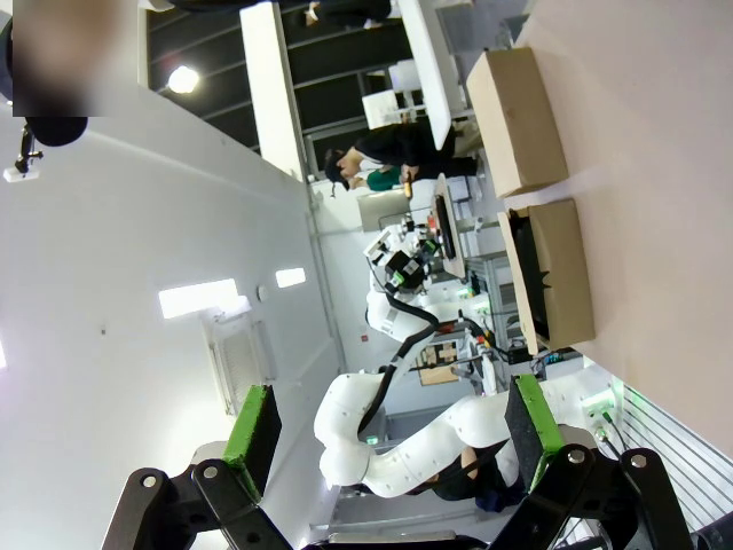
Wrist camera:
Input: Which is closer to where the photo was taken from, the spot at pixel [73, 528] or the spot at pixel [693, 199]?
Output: spot at pixel [693, 199]
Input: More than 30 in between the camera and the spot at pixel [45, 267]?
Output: yes
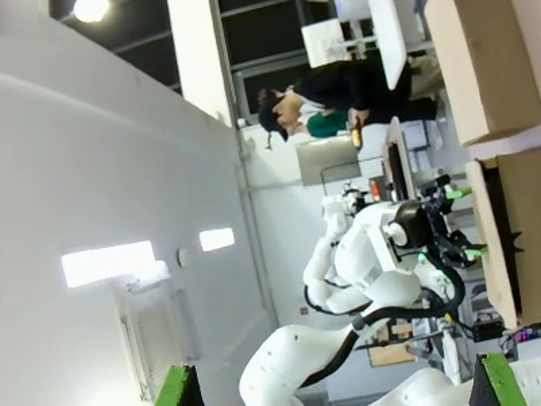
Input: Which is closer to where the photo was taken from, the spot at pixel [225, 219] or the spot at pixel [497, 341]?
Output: spot at pixel [497, 341]
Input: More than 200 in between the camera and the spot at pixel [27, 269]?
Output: no
